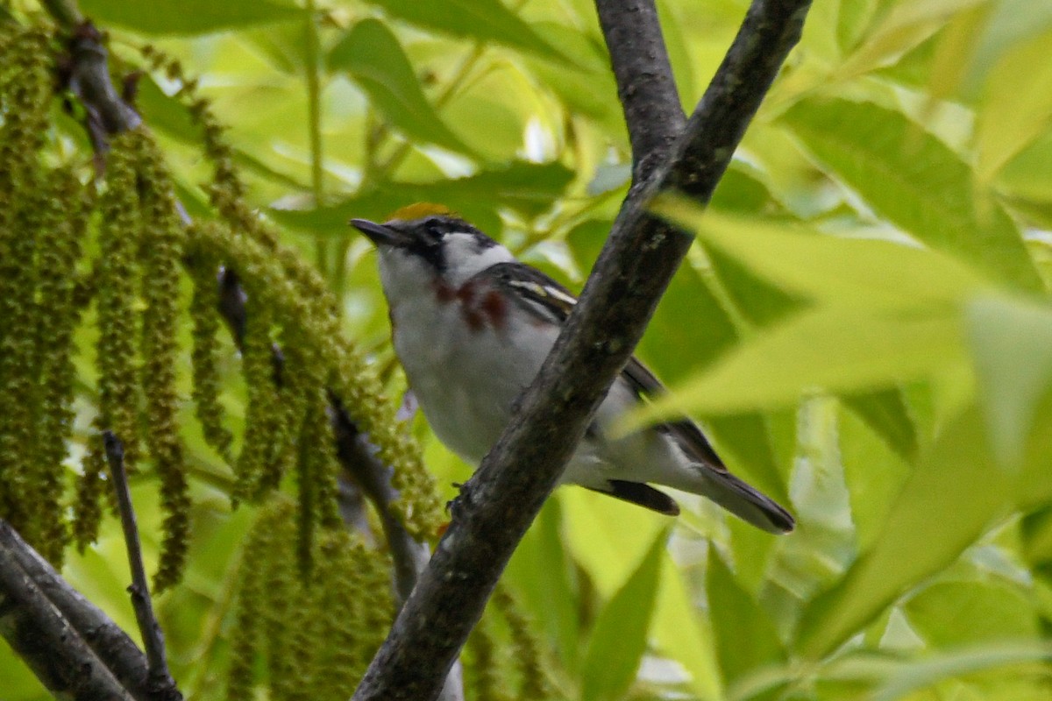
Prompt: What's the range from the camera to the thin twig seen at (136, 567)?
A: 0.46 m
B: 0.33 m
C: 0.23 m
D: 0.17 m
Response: A

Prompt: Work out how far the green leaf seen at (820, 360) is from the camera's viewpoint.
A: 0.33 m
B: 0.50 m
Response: A

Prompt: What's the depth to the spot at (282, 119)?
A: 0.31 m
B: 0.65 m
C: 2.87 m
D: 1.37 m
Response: B

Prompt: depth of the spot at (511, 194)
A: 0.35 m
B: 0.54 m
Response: B

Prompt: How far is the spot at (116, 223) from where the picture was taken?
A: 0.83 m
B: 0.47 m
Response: B

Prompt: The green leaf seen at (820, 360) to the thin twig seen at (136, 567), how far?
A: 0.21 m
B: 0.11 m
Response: A

